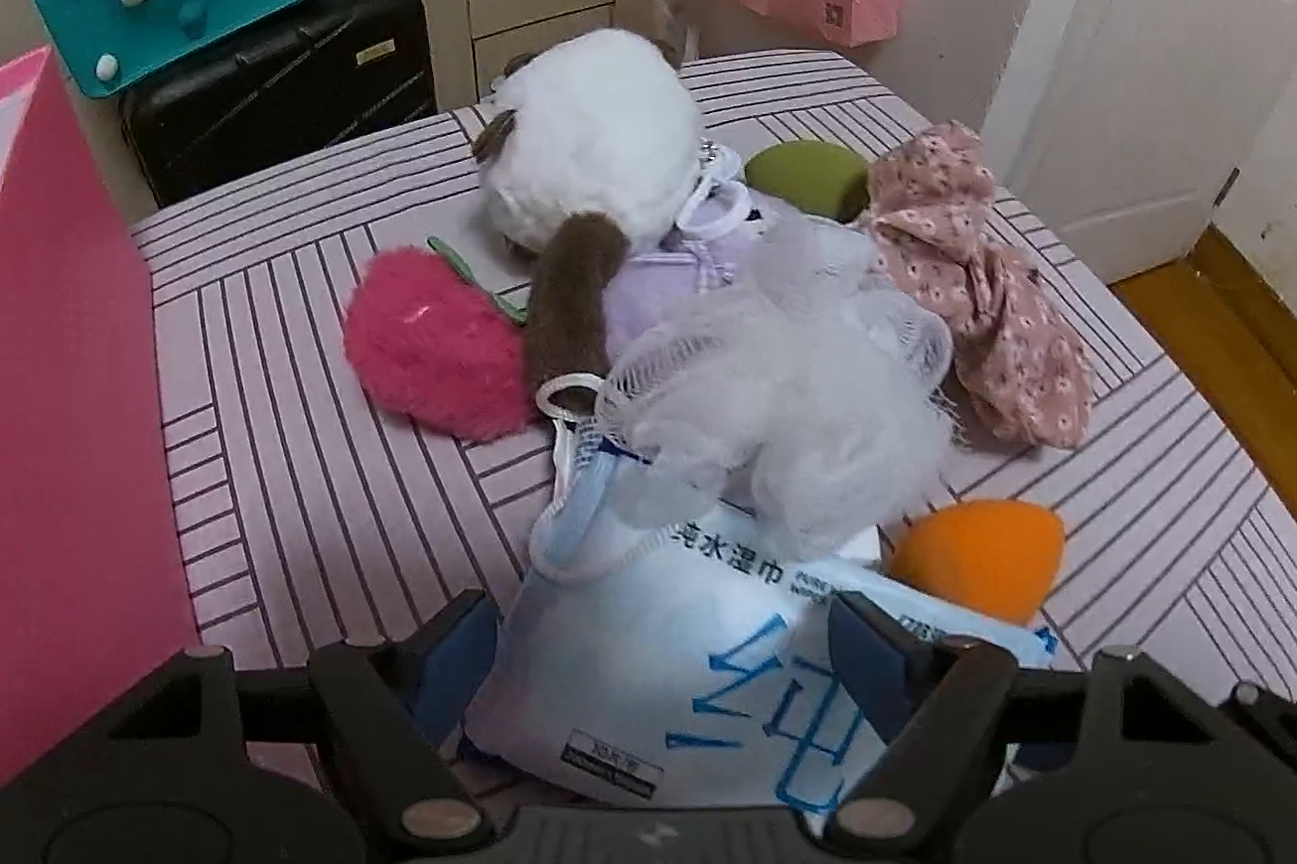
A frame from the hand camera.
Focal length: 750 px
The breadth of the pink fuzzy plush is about 1.9in.
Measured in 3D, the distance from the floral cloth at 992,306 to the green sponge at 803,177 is 3.4in.
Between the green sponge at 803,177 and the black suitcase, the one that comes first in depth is the green sponge.
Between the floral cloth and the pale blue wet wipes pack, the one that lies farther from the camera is the floral cloth.
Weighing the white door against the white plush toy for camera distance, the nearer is the white plush toy.
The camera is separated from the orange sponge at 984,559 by 6.8in.
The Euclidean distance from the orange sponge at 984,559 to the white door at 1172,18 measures 37.0in.
